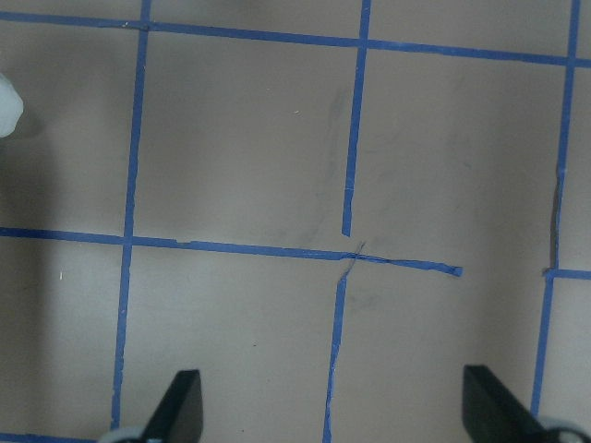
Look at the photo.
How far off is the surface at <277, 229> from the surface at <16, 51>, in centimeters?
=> 35.3 cm
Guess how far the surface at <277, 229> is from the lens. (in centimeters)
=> 48.5 cm
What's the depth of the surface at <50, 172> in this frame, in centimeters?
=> 48.0 cm
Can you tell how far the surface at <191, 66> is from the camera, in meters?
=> 0.478 m
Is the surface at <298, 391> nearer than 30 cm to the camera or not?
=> no
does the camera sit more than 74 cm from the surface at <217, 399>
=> no
